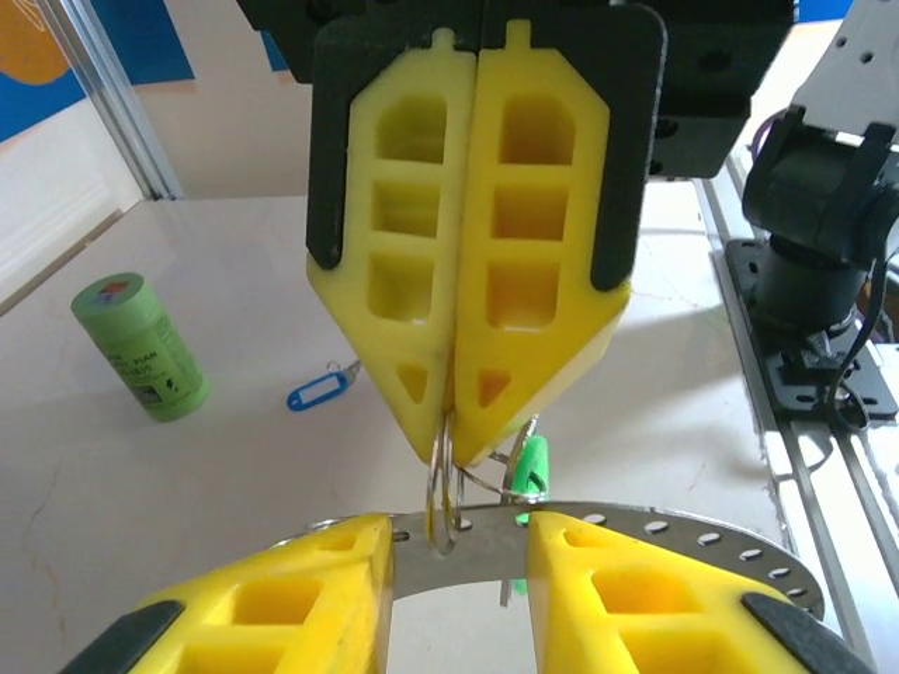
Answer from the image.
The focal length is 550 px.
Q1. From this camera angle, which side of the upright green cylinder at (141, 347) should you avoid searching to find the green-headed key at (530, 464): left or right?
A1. left

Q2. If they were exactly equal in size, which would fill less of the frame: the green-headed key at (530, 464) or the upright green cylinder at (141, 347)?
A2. the upright green cylinder

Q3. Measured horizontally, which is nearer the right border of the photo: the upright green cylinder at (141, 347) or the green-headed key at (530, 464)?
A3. the green-headed key

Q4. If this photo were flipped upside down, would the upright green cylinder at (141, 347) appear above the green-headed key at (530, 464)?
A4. no

